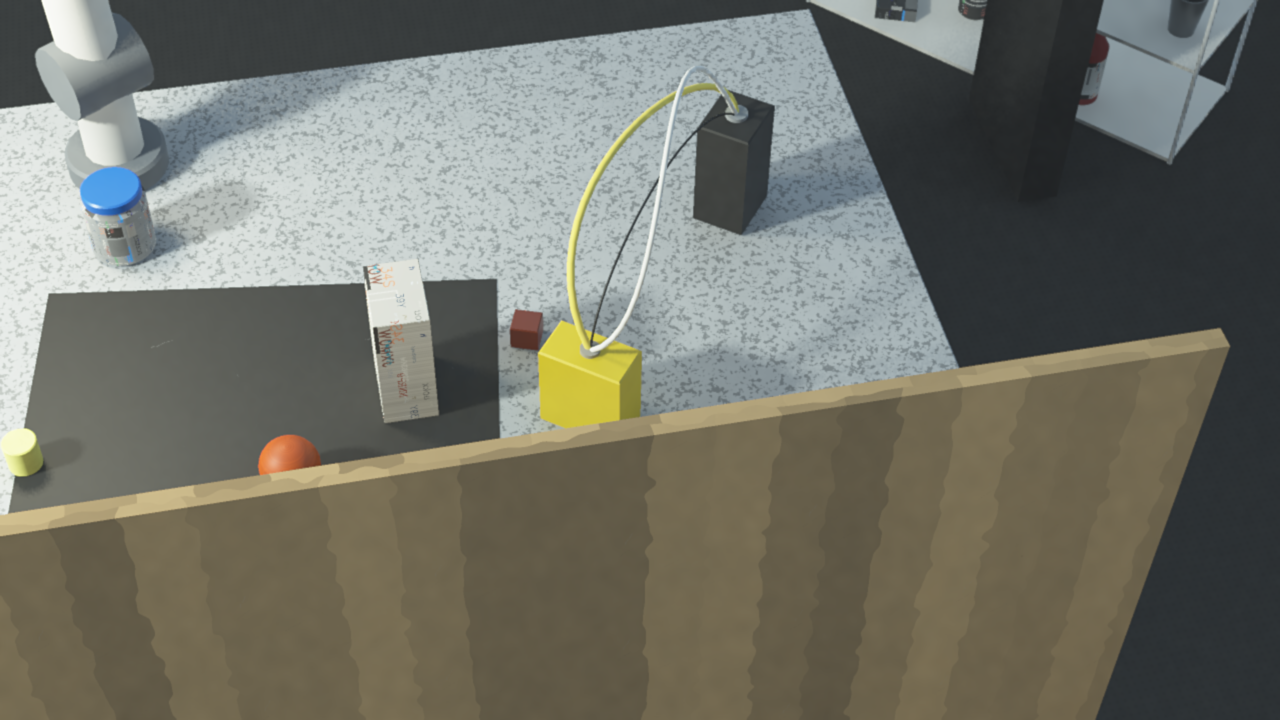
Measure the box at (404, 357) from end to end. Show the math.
True size ~ 18.4 cm
Endpoints: (392, 262), (412, 418)
Size in the image = sqrt((412 - 392)**2 + (418 - 262)**2) = 157 px
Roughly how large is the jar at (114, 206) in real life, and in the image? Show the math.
True size ~ 11.7 cm
Endpoints: (105, 168), (129, 264)
Size in the image = sqrt((129 - 105)**2 + (264 - 168)**2) = 99 px
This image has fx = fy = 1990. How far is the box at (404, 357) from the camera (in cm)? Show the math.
Distance = focal length * true size / size in the image = 1990 * 18.4 / 157 = 233.2 cm
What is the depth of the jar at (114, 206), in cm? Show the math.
Distance = focal length * true size / size in the image = 1990 * 11.7 / 99 = 235.2 cm
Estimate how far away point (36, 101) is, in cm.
383.2
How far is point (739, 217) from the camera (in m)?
2.42
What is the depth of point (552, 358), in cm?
215.8
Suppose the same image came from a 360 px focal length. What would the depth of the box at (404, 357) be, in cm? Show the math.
Distance = focal length * true size / size in the image = 360 * 18.4 / 157 = 42.2 cm
